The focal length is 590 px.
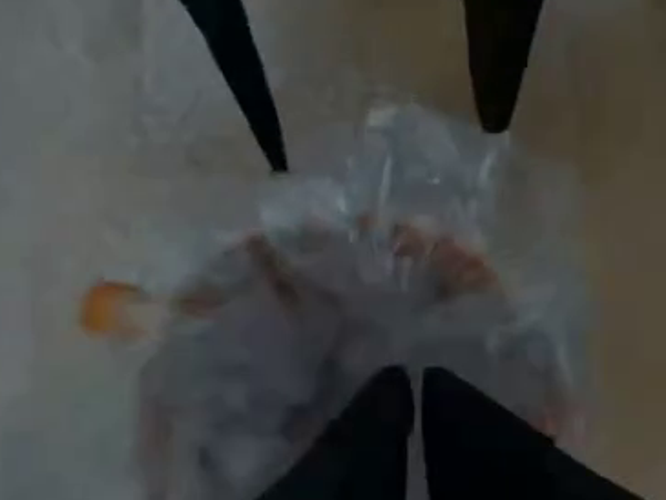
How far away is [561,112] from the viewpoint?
0.826ft

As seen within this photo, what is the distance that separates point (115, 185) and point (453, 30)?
0.153m

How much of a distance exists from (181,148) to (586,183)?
6.53 inches

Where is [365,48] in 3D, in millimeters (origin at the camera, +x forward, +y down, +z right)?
(250, -84, 14)

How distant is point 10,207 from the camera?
228mm

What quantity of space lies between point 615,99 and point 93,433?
0.817 ft

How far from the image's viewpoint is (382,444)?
0.227ft

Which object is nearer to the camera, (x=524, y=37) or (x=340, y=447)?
(x=340, y=447)

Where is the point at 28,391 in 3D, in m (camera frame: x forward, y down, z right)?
(0.212, 0.051, -0.109)

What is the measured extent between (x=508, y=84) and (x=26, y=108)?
184 mm

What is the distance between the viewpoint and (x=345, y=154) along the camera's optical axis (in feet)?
0.782

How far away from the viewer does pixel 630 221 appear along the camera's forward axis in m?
0.241

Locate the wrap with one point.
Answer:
[373,300]

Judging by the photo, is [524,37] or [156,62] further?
[156,62]

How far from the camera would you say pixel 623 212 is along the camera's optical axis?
24.2cm

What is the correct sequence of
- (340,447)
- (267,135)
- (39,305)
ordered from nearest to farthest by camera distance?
(340,447) → (267,135) → (39,305)

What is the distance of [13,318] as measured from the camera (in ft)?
0.716

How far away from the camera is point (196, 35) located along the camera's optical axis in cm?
24.9
